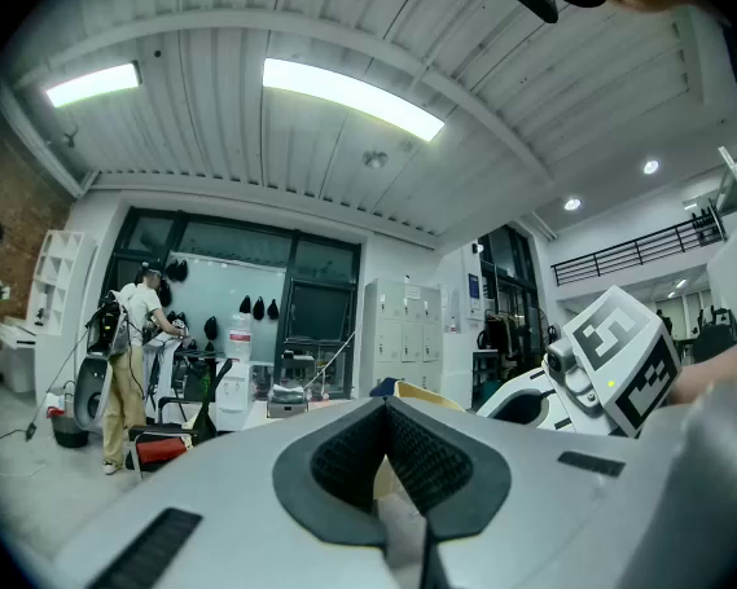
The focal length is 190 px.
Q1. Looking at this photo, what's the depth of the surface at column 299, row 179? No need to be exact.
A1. Depth: 245 cm.

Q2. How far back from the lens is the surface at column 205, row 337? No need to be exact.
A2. I'd estimate 231 cm.

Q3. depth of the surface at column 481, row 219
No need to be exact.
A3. That's 269 cm.

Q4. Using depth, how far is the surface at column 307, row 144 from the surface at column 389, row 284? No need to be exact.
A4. roughly 196 cm

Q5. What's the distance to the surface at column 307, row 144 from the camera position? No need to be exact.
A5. Looks like 191 cm.

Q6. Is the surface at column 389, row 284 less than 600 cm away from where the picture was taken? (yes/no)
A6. Yes.

